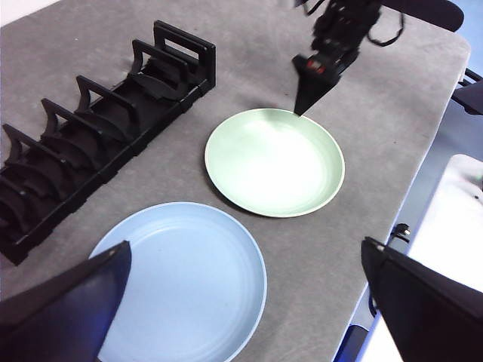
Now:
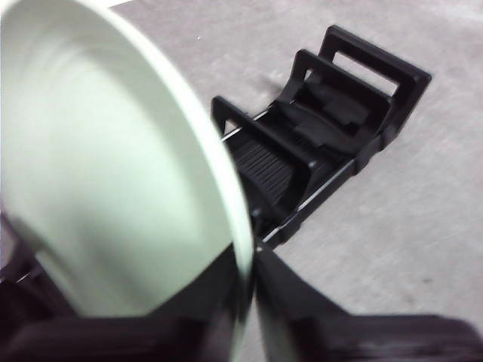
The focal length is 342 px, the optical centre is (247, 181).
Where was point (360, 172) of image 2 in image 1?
[187, 110]
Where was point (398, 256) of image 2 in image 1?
[204, 151]
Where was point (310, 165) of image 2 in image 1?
[133, 105]
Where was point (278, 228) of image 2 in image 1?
[128, 146]
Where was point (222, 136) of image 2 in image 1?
[89, 101]
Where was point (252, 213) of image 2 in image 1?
[107, 138]
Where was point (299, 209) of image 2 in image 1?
[141, 135]
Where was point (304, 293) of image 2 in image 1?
on the gripper
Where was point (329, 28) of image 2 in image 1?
[155, 22]
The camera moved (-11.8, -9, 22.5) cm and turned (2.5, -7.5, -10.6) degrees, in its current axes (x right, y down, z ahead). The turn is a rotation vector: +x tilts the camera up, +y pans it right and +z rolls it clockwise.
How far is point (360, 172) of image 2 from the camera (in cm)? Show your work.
Same point in image 1: (187, 110)
Lens distortion: small
Corrected for the turn = (187, 110) rotated by (-2.5, 7.5, 10.6) degrees = (245, 121)
Shift in x = 245 - 360 = -115 px
Pixels from centre = 245 - 247 = -2 px
Depth = (focal length * move right - pixels from centre * move ahead) / shift = (342 * (-11.8) - (-2) * 22.5) / (-115) = (-4035.6 - (-45)) / (-115) = -3990.6 / (-115) = 34.7 cm
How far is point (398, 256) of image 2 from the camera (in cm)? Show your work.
Same point in image 1: (204, 151)
Lens distortion: small
Corrected for the turn = (204, 151) rotated by (-2.5, 7.5, 10.6) degrees = (254, 163)
Shift in x = 254 - 398 = -144 px
Pixels from centre = 254 - 247 = 7 px
Depth = (focal length * move right - pixels from centre * move ahead) / shift = (342 * (-11.8) - 7 * 22.5) / (-144) = (-4035.6 - 157.5) / (-144) = -4193.1 / (-144) = 29.1 cm
